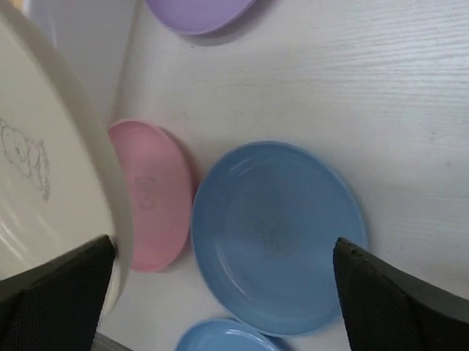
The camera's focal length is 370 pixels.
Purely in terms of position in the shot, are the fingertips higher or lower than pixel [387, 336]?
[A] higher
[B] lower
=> A
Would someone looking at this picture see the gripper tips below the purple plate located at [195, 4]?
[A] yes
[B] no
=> A
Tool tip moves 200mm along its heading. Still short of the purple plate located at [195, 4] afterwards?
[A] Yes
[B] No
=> A
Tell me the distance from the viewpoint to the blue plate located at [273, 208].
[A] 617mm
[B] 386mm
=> B
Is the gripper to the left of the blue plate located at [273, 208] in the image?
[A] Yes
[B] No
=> A
